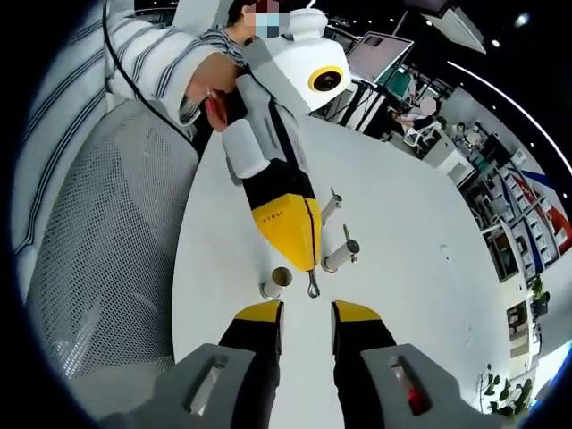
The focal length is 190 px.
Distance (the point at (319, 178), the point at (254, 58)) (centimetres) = 30
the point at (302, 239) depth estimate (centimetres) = 10
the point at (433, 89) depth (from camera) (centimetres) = 333
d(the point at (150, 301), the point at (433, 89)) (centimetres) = 631
